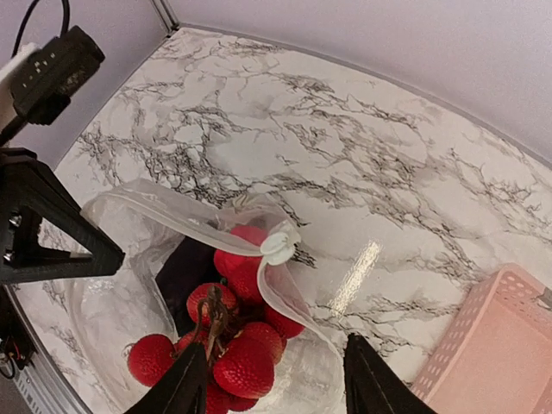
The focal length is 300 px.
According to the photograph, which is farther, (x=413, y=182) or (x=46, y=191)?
(x=413, y=182)

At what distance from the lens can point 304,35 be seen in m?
0.489

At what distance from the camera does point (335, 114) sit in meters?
0.432

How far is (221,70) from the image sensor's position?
520 millimetres

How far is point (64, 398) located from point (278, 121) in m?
0.578

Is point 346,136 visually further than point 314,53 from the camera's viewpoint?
No

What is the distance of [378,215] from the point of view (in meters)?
0.362

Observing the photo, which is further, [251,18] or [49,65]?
[251,18]

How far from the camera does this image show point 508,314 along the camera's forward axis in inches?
10.75

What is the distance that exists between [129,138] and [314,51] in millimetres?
381

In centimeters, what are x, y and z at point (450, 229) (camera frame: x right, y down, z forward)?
(23.5, 3.2, 33.4)

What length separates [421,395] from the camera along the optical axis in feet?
0.739

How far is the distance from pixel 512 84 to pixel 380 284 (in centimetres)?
34.3

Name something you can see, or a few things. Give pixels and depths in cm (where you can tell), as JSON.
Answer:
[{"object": "basket", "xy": [504, 341], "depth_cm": 26.3}, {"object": "zipper", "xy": [190, 217]}, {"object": "dark eggplant", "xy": [183, 269]}, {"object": "white slider", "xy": [279, 244]}]

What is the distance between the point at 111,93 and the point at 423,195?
649 mm

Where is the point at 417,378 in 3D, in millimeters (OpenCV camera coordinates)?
(172, 200, 274)

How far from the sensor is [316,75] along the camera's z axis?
18.46 inches

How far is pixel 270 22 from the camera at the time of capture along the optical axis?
0.506m
